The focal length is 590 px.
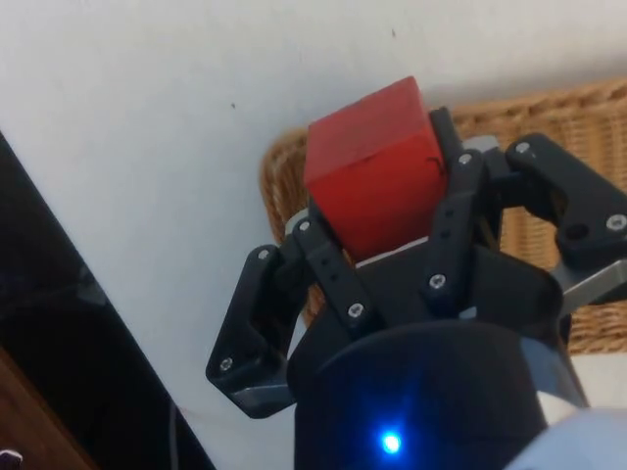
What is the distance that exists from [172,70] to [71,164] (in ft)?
0.395

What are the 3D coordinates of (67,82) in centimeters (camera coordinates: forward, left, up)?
(40.5, 16.7, 11.0)

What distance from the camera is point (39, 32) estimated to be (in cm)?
38.7

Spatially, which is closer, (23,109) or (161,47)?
(161,47)

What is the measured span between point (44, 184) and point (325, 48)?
248mm

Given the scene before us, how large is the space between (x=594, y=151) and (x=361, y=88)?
146 mm

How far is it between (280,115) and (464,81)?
118mm

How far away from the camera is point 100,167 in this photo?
0.444 metres

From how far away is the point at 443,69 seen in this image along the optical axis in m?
0.357

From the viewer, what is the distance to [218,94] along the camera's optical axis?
39.1 centimetres

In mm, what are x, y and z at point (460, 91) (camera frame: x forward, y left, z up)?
(364, -88, 94)

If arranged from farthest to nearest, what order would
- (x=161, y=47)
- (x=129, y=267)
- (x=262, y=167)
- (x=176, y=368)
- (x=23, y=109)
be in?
(x=176, y=368), (x=129, y=267), (x=23, y=109), (x=161, y=47), (x=262, y=167)

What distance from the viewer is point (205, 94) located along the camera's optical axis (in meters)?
0.393

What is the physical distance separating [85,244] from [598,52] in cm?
39.6

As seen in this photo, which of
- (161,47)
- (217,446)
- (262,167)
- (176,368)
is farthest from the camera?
(217,446)

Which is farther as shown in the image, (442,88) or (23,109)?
(23,109)

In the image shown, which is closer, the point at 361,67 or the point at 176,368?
the point at 361,67

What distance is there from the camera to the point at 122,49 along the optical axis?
0.384m

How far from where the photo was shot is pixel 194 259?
0.482m

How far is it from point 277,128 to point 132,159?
0.114 meters

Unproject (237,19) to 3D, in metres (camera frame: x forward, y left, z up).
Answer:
(0.360, 0.047, 0.136)

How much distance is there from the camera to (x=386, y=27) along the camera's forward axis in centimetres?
34.8

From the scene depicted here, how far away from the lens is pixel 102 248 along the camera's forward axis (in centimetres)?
49.3
